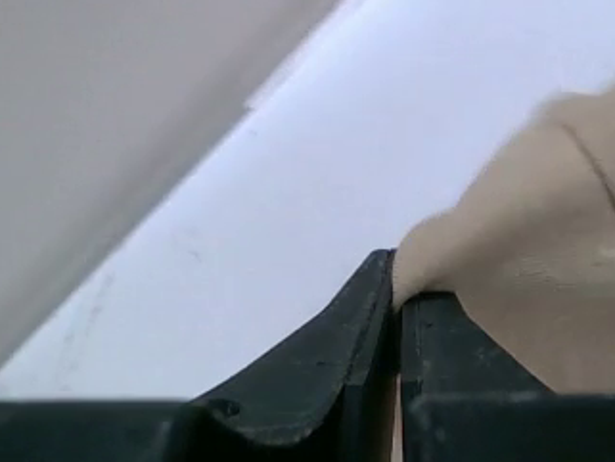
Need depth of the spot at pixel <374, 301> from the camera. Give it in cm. 11.5
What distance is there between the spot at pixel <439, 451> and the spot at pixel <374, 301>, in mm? 82
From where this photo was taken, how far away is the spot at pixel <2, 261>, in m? 0.628
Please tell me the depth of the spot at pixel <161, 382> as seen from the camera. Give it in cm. 55.8
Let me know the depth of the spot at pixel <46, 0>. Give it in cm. 50.8
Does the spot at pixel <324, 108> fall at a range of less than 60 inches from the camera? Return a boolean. True
